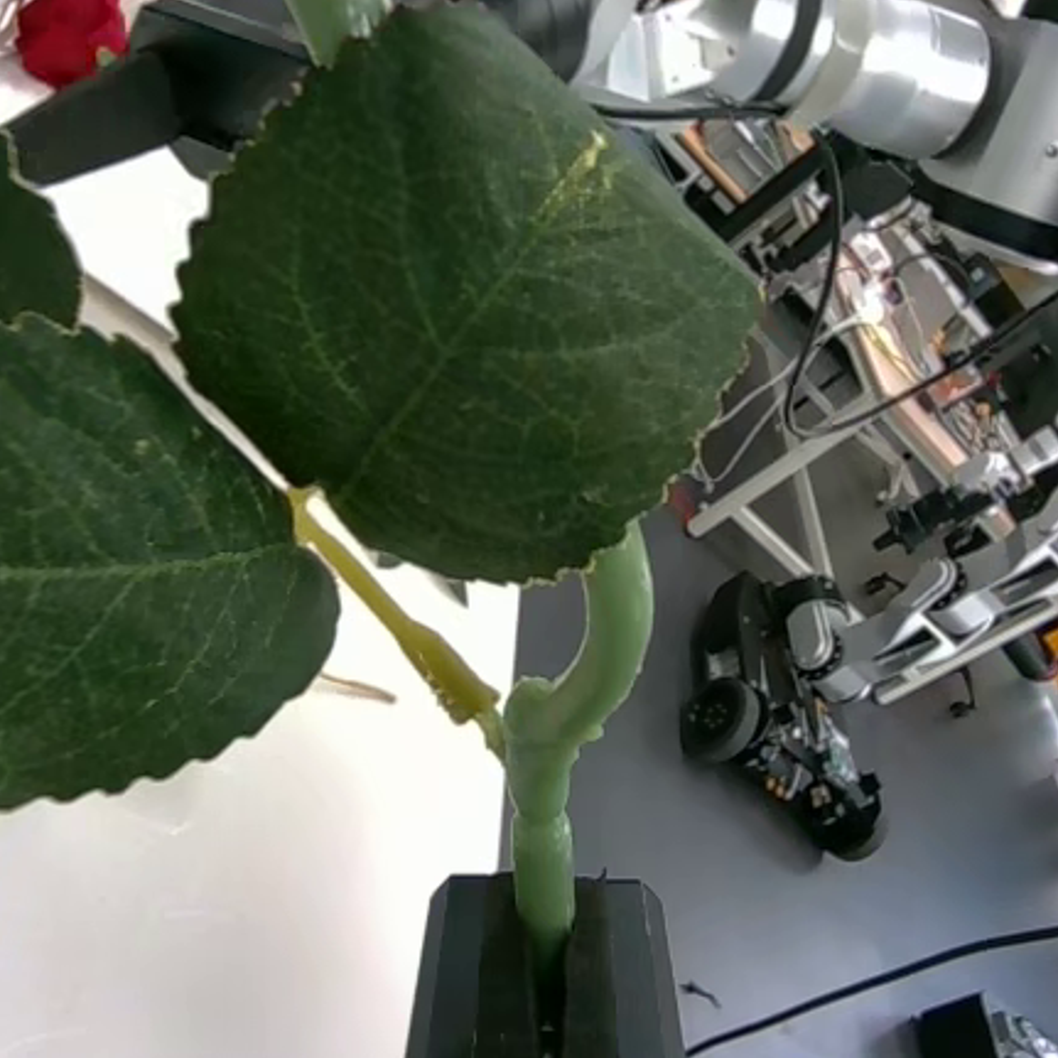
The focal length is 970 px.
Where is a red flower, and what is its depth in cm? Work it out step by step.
Pixel: (65, 28)
Edge pixels: (15, 43), (123, 18)
Apparent size = √((123 - 15)² + (43 - 18)²) = 111 px
Physical size ≈ 7.2 cm
Depth = focal length · physical size / apparent size = 970 · 7.2 / 111 = 62.9 cm
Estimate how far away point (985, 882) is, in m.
3.020
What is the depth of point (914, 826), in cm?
288.6
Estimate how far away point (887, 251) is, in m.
3.969
